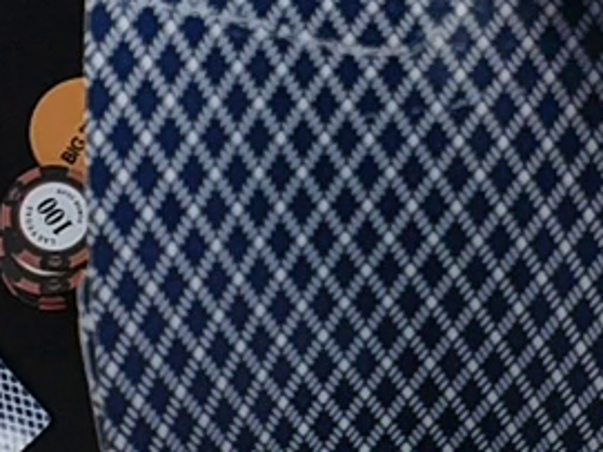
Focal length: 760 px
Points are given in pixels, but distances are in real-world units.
Input: Next, the distance between the point at [18, 419] and the point at [366, 361].
Output: 22.8 cm.
Input: What is the distance between the camera and the point at [18, 419]?
Output: 25.7 cm.
Input: Distance of the point at [443, 47] from the lens?
Output: 6.2 cm.
Input: Compute the depth of the point at [366, 361] in camera coordinates.
Output: 6.4 cm.
Input: depth of the point at [43, 143]
Output: 29.4 cm.
Input: Is it the case that the point at [74, 208] is closer to the camera than the point at [372, 56]? Yes or no?
Output: No.
Input: Let me know the depth of the point at [283, 14].
Output: 6.1 cm.
